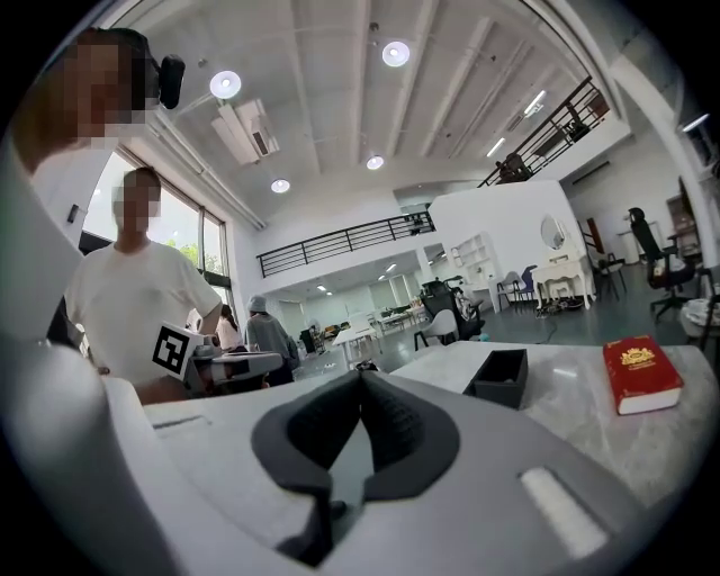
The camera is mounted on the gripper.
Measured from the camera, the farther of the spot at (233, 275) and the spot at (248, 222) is the spot at (248, 222).
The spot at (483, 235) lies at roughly 11.8 ft from the camera.
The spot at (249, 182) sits 14.9 ft from the camera.
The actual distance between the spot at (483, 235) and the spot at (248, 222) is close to 23.1 ft.
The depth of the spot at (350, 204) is 18.6 ft.
